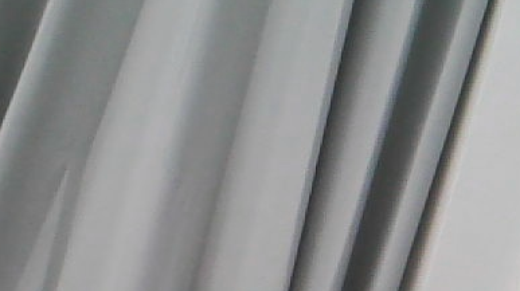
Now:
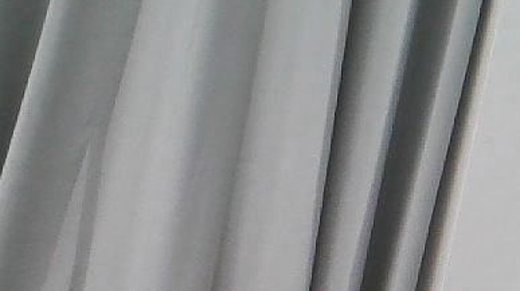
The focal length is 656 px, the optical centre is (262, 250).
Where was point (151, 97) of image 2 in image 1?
[133, 121]
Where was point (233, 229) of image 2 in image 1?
[207, 259]
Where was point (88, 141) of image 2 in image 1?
[66, 161]
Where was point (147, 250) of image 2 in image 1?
[118, 275]
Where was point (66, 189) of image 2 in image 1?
[40, 208]
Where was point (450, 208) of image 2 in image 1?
[424, 252]
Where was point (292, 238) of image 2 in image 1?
[265, 271]
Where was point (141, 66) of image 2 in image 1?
[126, 90]
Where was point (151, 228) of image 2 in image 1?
[124, 253]
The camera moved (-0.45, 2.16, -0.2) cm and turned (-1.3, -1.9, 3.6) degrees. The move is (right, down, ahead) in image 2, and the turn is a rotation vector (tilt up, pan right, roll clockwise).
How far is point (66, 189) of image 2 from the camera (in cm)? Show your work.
Match in image 1: (40, 208)
Lens distortion: small
With the camera's turn undone = (40, 208) rotated by (1.3, 1.9, -3.6) degrees = (61, 207)
Parallax in y = 207 − 189 = 18 px
Pixels from centre = 207 − 250 = -43 px
Depth = (focal length × move down − pixels from centre × move ahead) ÷ parallax = (656 × 2.16 − (-43) × (-0.2)) ÷ 18 = (1416.96 − 8.6) ÷ 18 = 1408.36 ÷ 18 = 78.2 cm
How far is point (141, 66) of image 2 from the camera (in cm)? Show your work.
Match in image 1: (126, 90)
Lens distortion: small
With the camera's turn undone = (126, 90) rotated by (1.3, 1.9, -3.6) degrees = (138, 83)
Parallax in y = 83 − 66 = 17 px
Pixels from centre = 83 − 250 = -167 px
Depth = (focal length × move down − pixels from centre × move ahead) ÷ parallax = (656 × 2.16 − (-167) × (-0.2)) ÷ 17 = (1416.96 − 33.4) ÷ 17 = 1383.56 ÷ 17 = 81.4 cm
